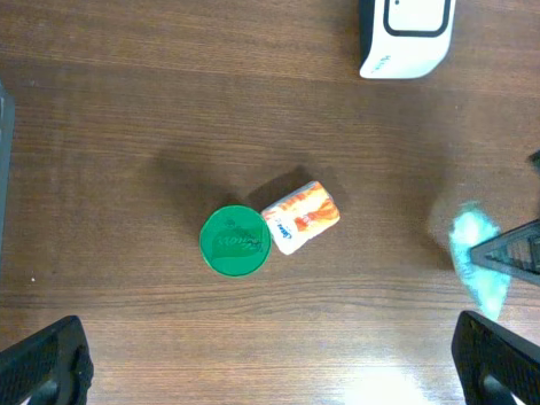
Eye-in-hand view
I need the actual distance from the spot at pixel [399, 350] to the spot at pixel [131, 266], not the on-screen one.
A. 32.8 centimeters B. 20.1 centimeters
A
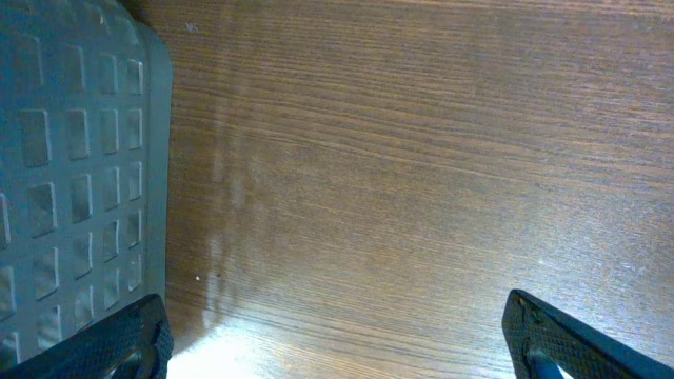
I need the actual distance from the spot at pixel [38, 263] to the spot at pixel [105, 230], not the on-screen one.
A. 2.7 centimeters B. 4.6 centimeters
B
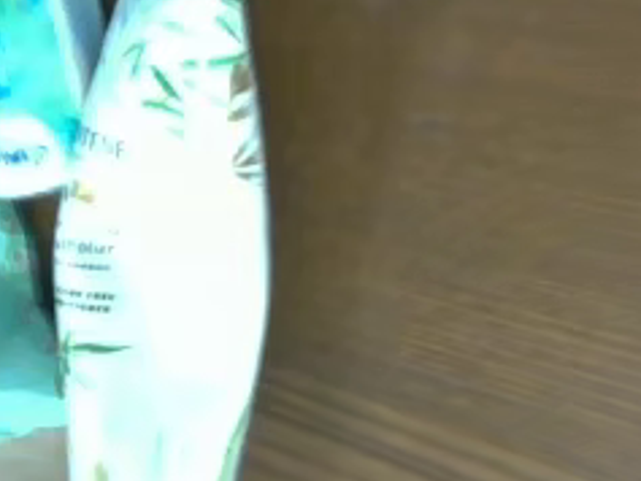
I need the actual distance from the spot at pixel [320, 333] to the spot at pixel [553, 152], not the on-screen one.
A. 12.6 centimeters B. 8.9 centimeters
B
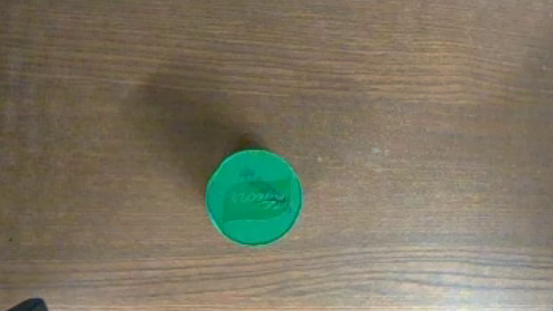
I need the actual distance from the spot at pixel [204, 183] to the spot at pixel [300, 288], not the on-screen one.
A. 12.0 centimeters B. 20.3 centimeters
A
